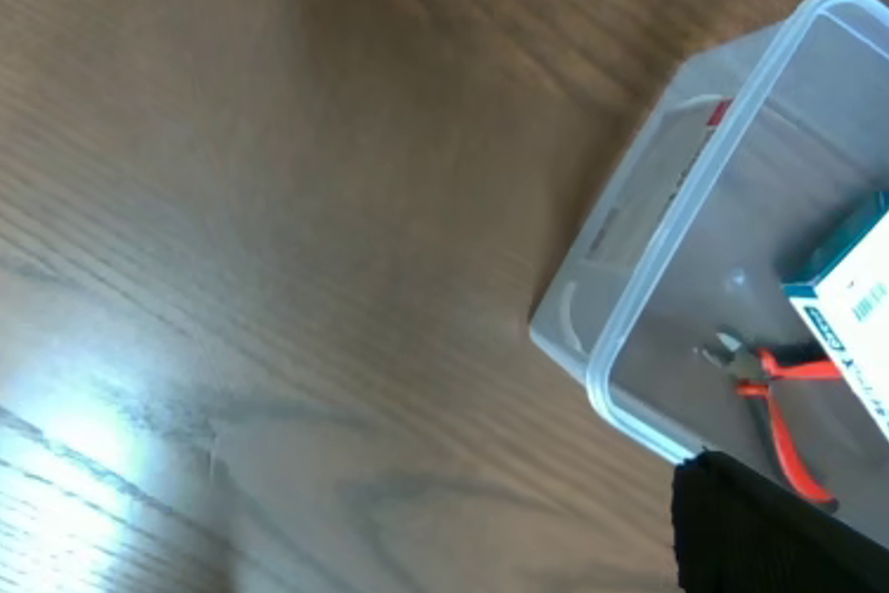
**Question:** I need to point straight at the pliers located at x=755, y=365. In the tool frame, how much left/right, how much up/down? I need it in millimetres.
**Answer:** 207 to the right; 164 down

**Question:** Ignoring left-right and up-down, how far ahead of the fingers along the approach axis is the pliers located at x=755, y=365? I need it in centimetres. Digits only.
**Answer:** 24.5

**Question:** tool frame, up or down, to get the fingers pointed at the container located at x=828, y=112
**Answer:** down

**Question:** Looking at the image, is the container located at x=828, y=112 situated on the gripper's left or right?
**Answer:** right

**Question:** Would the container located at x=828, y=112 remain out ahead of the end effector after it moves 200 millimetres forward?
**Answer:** yes

